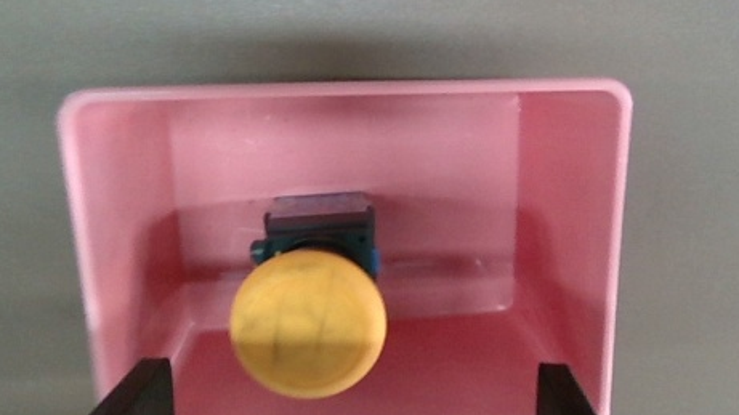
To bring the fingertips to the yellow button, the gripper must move 0.012 metres to the left, 0.022 metres up and 0.010 metres back.
